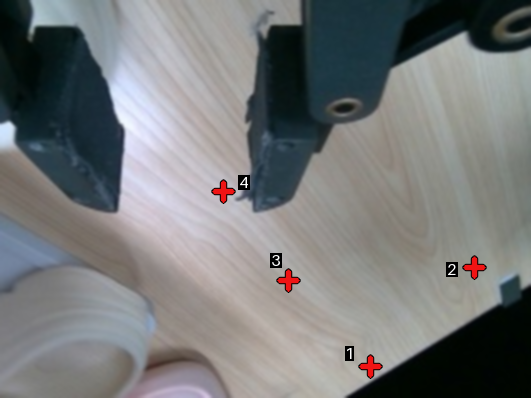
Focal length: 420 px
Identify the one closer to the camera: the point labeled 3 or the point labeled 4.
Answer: point labeled 4
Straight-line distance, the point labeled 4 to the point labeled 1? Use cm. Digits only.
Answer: 29.6
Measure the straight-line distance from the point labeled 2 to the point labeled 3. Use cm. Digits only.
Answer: 18.9
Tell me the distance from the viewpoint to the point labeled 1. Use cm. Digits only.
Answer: 45.3
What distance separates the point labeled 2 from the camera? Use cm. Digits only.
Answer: 40.7
